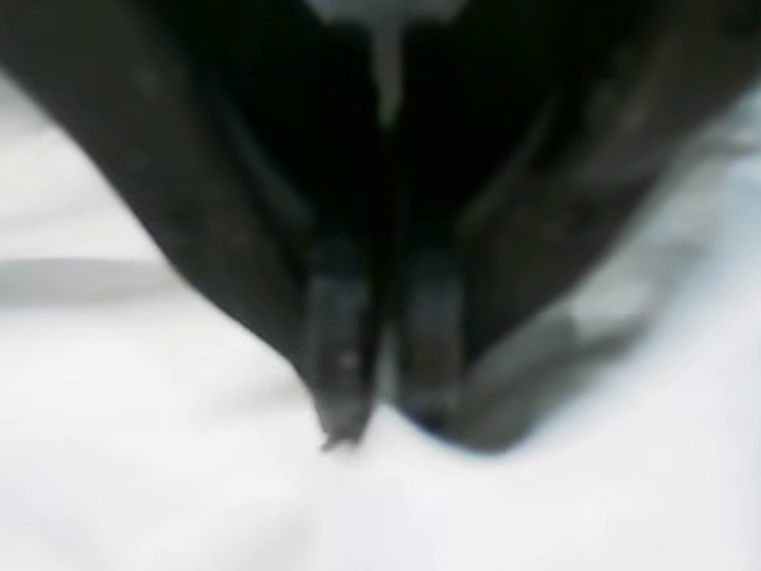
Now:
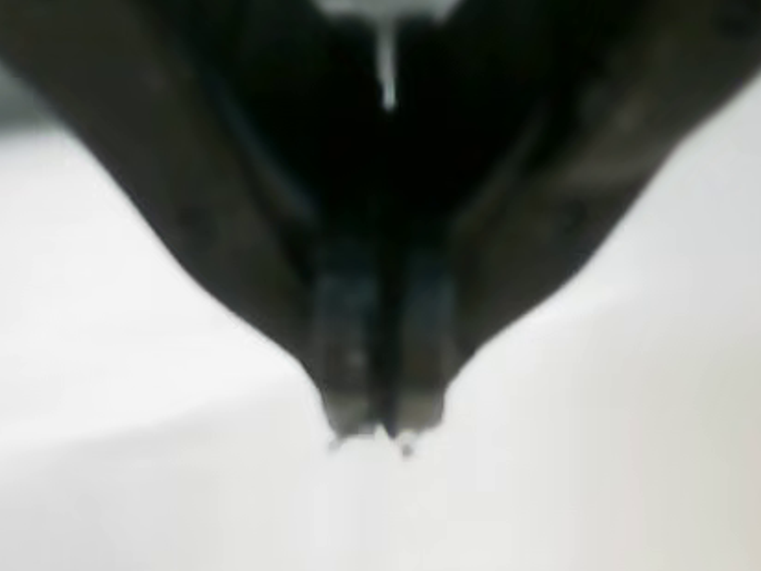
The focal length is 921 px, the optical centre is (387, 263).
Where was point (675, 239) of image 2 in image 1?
out of view
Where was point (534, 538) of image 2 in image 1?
out of view
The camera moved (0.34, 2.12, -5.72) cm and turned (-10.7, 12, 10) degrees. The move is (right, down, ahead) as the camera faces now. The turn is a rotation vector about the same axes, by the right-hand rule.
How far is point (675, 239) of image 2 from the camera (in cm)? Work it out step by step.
In image 1: out of view, so can't triangulate
Estimated depth: about 23.0 cm
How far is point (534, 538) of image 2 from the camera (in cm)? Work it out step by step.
In image 1: out of view, so can't triangulate
Estimated depth: about 25.0 cm
